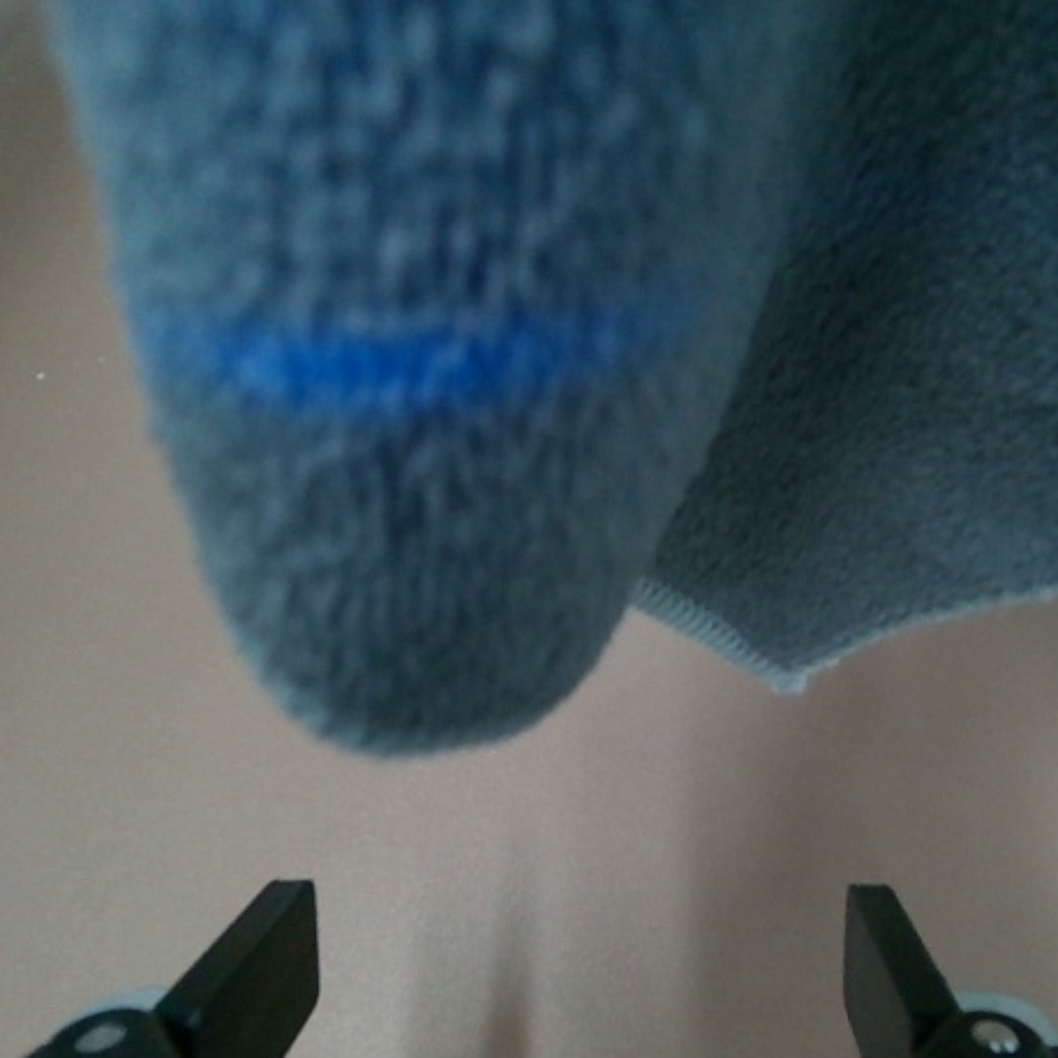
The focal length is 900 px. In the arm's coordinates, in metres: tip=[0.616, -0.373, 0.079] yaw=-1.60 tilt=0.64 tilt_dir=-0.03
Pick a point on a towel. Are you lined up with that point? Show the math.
Towel: pixel (823, 345)
Spot straight below the gripper: (607, 970)
Gap right in the image ≈ 0.037 m
Gap up in the image ≈ 0.057 m
Image right, in the arm's axes = (cos(yaw), sin(yaw)) = (cos(-1.60), sin(-1.60)) = (-0.029, -1.000)
Image up, in the arm's axes = (-sin(yaw), cos(yaw)) = (1.000, -0.029)
Move = gap right × image right + gap up × image up = 0.037 × (-0.029, -1.000) + 0.057 × (1.000, -0.029) = (0.056, -0.039) m
Target = tip + move = (0.616, -0.373) + (0.056, -0.039) = (0.672, -0.412) m
Distance to move = √(0.056² + (-0.039)²) = 0.068 m
Lined up (within 0.02 m)? 0.068 ≥ 0.02, so no
